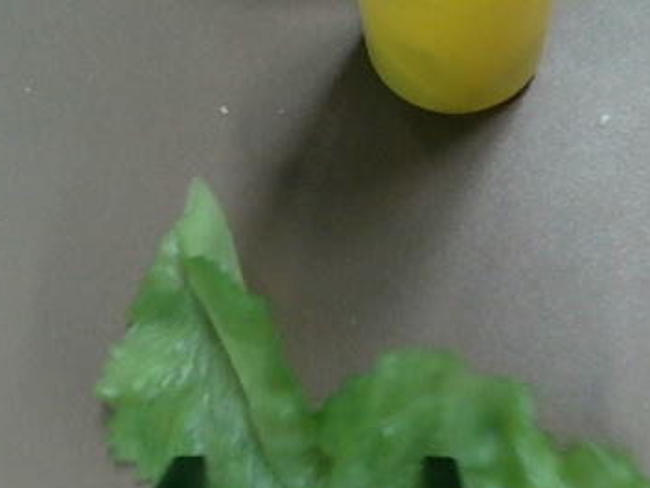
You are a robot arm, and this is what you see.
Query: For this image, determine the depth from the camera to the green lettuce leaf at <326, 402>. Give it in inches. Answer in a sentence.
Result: The green lettuce leaf at <326, 402> sits 6.3 inches from the camera.
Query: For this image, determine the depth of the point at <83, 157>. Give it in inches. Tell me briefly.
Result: The point at <83, 157> sits 7.7 inches from the camera.
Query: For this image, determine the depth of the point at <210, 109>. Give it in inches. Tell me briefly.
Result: The point at <210, 109> sits 7.6 inches from the camera.
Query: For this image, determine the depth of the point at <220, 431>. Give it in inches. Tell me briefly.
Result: The point at <220, 431> sits 6.0 inches from the camera.
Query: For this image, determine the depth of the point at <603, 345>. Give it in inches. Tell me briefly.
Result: The point at <603, 345> sits 6.3 inches from the camera.
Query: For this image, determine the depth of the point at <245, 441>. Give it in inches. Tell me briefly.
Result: The point at <245, 441> sits 5.9 inches from the camera.
